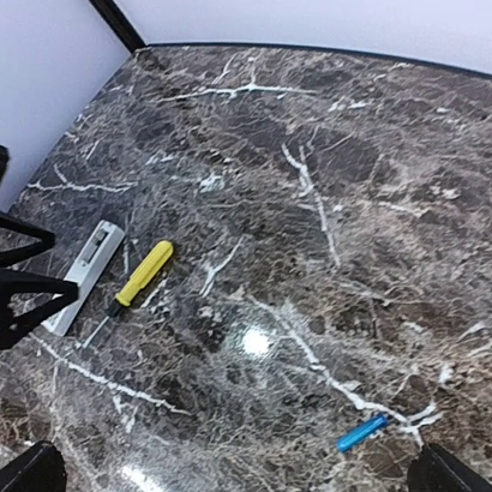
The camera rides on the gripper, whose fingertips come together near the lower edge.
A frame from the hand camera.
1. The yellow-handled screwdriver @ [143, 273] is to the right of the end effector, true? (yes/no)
no
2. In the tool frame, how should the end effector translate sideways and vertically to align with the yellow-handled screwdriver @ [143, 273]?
left by 101 mm, down by 107 mm
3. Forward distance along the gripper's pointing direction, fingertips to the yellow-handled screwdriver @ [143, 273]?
322 mm
